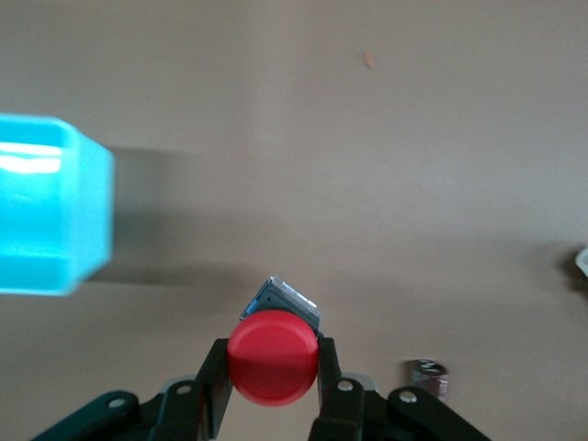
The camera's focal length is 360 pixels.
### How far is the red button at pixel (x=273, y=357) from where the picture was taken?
140 millimetres

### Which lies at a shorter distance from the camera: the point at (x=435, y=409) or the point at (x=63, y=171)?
the point at (x=435, y=409)

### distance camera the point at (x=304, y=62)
291 millimetres

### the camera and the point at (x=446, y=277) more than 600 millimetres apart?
no

